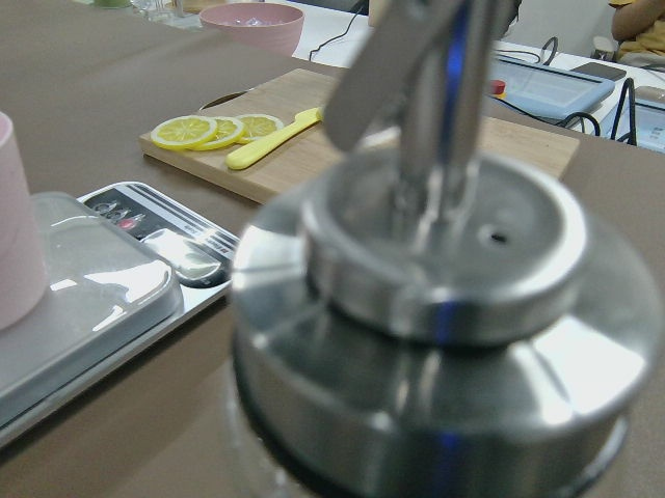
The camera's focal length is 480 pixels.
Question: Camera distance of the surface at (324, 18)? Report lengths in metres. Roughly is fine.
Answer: 1.31 m.

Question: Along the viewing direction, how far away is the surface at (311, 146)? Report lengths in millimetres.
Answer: 417 mm.

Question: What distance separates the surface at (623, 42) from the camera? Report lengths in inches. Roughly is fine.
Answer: 62 in.

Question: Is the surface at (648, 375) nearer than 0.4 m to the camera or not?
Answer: Yes.

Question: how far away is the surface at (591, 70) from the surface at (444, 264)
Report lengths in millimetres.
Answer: 997 mm.

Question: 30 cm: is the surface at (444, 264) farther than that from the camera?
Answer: No.

